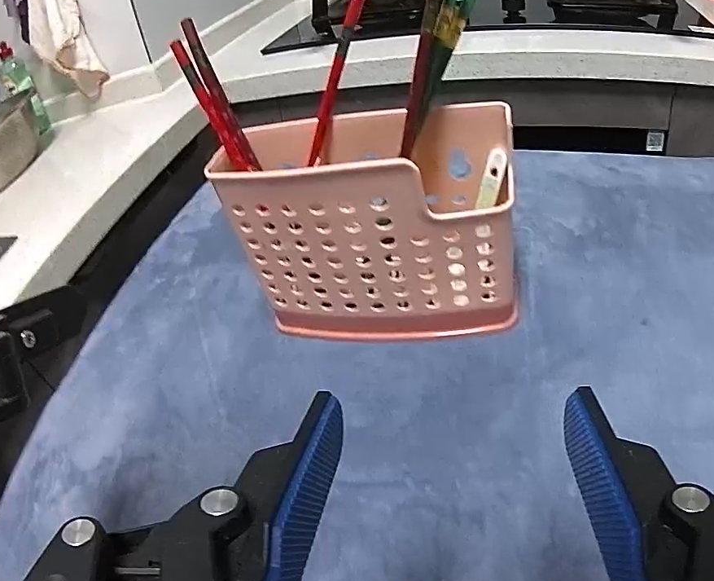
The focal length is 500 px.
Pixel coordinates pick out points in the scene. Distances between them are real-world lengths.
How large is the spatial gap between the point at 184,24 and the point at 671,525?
361mm

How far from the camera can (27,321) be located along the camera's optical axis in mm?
137

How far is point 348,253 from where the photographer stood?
31.3 cm

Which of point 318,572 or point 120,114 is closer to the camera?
point 318,572

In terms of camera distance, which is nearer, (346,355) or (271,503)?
(271,503)

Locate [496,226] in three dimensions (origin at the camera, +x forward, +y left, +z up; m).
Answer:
(0.282, -0.080, 0.037)

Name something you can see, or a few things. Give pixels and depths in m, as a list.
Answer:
- pink perforated utensil holder (381,244): 0.302 m
- blue mat (653,301): 0.323 m
- pale spoon handle (494,179): 0.309 m

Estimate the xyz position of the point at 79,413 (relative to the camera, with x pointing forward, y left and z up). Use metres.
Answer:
(0.388, 0.249, -0.106)

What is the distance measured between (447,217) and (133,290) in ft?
1.16

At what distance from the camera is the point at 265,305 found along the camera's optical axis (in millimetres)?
421

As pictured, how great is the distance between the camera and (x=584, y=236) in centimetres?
38.6

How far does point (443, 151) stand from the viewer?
313 mm

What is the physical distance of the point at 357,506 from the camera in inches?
11.05

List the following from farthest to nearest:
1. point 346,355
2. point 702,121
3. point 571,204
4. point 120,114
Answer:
point 120,114, point 702,121, point 571,204, point 346,355

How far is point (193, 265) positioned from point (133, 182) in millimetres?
190

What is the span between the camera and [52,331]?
15.1cm

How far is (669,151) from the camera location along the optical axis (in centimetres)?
61.6

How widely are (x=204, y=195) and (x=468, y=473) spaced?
44.9cm
